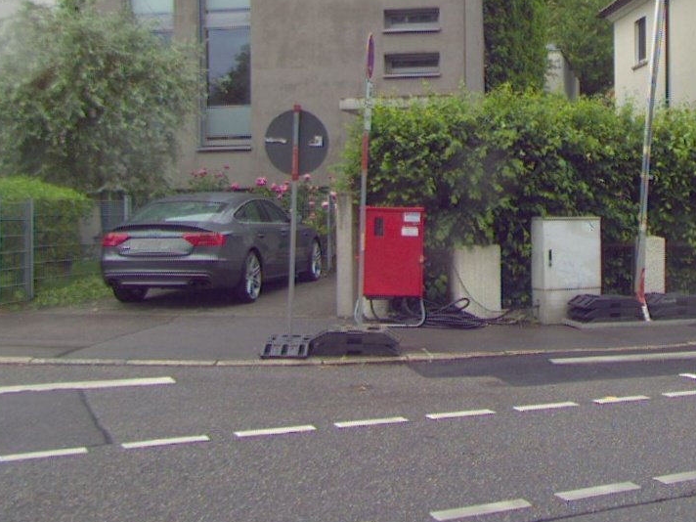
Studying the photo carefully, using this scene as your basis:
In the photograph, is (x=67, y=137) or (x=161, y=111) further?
(x=67, y=137)

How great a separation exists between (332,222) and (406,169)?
1037 millimetres

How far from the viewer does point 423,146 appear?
37.4 feet

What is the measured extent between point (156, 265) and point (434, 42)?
8.25 m

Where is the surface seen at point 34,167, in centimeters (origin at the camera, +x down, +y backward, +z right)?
(-143, -1592, -484)

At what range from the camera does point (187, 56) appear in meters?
17.2

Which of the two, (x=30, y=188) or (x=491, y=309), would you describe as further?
(x=30, y=188)

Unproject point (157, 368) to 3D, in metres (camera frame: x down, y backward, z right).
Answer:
(0.82, -8.16, -1.51)

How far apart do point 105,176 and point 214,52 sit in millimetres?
7851

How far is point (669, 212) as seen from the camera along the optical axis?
40.3 feet

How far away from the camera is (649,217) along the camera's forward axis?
40.1ft

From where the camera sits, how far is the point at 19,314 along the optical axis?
1130 cm

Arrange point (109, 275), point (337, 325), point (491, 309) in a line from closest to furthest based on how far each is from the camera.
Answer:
1. point (337, 325)
2. point (491, 309)
3. point (109, 275)

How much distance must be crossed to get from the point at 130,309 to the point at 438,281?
11.8 feet

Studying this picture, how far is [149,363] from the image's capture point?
28.0 ft

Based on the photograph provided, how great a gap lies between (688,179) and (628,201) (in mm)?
934

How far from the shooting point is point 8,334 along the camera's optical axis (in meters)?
9.79

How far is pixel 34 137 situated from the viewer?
52.7ft

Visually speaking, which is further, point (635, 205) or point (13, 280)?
point (13, 280)

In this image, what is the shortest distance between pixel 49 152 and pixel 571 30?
2826 cm

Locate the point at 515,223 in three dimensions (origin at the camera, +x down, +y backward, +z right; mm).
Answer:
(-436, -11532, 2041)

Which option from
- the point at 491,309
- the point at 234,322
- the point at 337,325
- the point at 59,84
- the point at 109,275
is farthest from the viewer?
the point at 59,84

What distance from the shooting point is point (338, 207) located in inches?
447
